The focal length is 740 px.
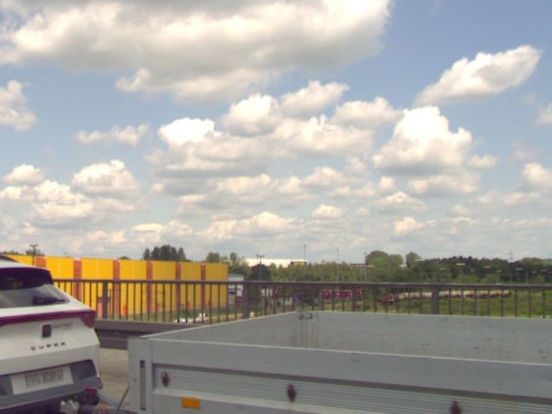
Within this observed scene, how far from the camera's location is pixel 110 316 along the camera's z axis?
4.08 m

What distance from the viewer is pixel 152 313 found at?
436 cm

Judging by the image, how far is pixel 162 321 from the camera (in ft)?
14.2

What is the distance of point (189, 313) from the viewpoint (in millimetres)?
4699

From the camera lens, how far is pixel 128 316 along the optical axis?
13.6ft
